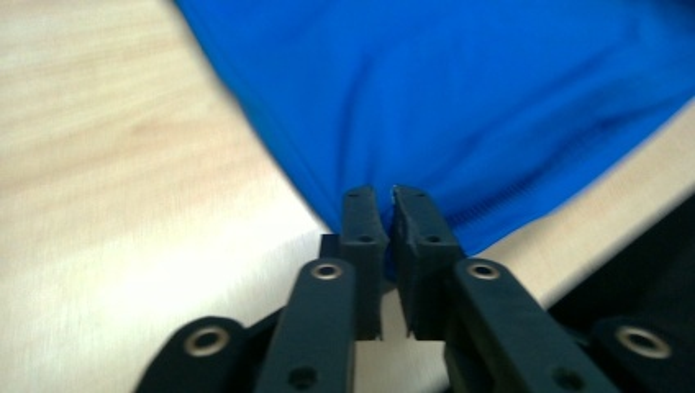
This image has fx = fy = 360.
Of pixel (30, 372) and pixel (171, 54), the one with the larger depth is pixel (171, 54).
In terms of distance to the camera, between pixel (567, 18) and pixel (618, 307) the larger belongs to pixel (567, 18).
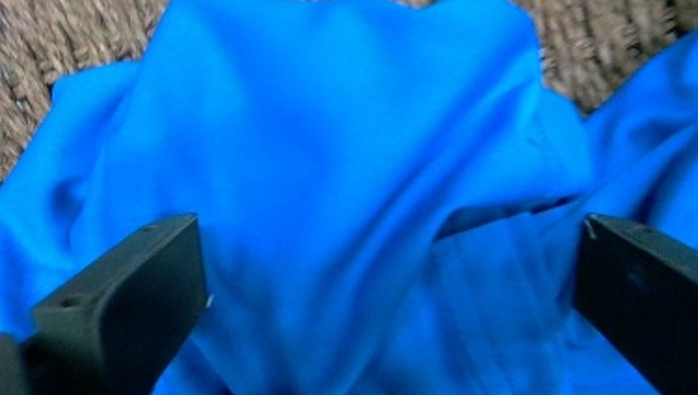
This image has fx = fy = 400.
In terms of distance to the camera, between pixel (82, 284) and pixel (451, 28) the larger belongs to pixel (451, 28).
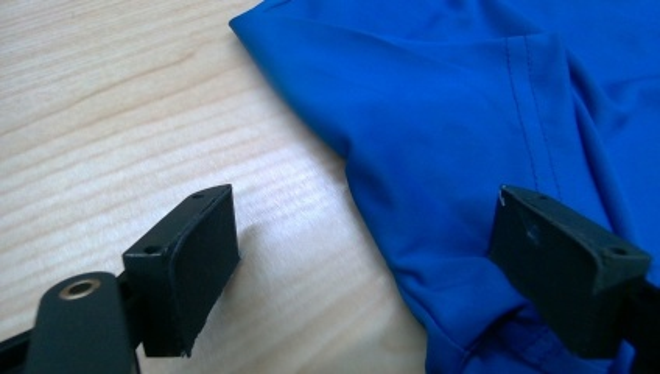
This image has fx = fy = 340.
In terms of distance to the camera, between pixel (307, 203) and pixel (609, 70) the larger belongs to pixel (609, 70).
